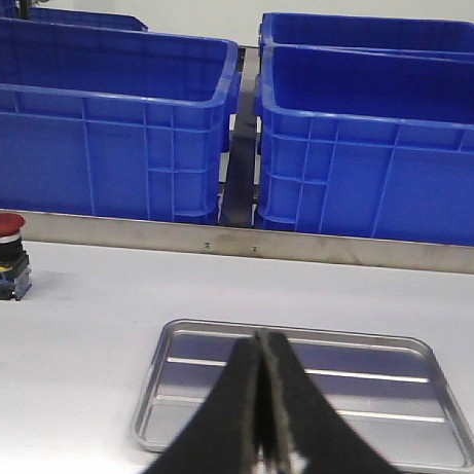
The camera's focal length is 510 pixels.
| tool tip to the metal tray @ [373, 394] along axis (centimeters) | 23.4 |
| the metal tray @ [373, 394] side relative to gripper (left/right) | right |
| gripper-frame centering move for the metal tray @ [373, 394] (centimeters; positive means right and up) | (9.1, -18.7) |
